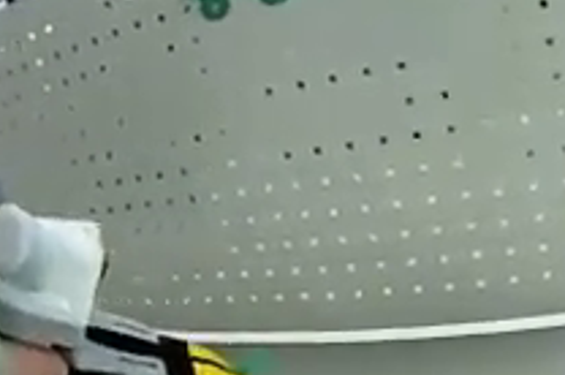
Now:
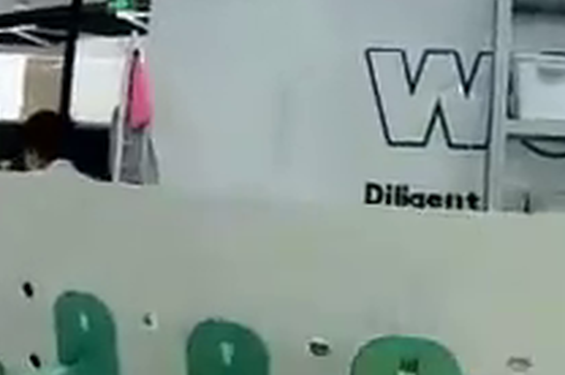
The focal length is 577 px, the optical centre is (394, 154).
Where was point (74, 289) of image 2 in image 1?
out of view
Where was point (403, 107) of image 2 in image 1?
out of view
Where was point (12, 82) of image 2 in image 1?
hidden
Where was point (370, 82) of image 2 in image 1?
out of view
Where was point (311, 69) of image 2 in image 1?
out of view
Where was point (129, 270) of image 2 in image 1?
out of view
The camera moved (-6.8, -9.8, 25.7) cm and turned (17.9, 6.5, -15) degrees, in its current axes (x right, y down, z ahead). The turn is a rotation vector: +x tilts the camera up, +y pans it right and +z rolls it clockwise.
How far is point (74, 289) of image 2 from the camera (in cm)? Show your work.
In image 1: out of view, so can't triangulate
Depth by eye ≈ 15.2 cm
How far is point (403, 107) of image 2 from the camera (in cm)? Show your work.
In image 1: out of view, so can't triangulate
Depth by eye ≈ 269.1 cm
